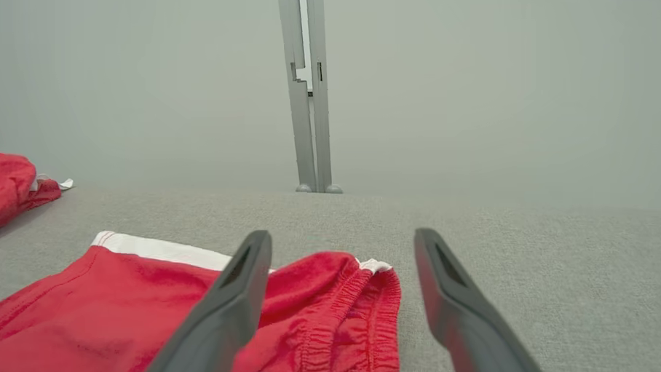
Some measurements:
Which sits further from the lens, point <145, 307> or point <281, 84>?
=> It's point <281, 84>.
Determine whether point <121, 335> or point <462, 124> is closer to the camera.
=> Point <121, 335> is closer to the camera.
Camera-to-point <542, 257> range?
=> It's roughly 33.5 centimetres from the lens.
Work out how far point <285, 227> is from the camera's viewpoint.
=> It's 39.6 centimetres away.
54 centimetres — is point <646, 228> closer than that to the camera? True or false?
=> True
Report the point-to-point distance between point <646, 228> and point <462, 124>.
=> Around 37.9 centimetres.
